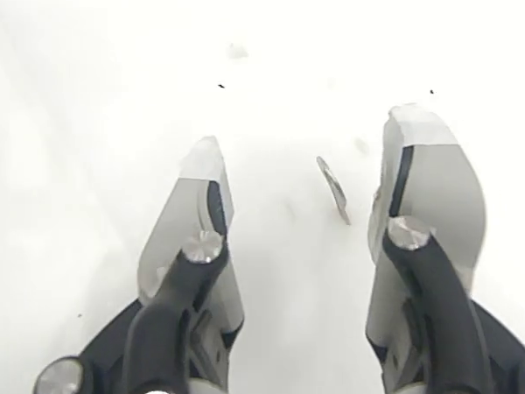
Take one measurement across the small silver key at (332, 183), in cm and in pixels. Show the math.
Real span: about 3.0 cm
Edge pixels: (320, 156), (350, 222)
Span in the image = sqrt((350 - 320)^2 + (222 - 156)^2) = 72 px
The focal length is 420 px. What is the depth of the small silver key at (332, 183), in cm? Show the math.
Depth = focal length * real span / span in the image = 420 * 3.0 / 72 = 17.5 cm
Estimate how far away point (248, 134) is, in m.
0.173
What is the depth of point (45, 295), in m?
0.151
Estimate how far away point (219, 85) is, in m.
0.176
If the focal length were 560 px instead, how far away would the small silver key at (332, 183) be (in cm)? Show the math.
Depth = focal length * real span / span in the image = 560 * 3.0 / 72 = 23.3 cm
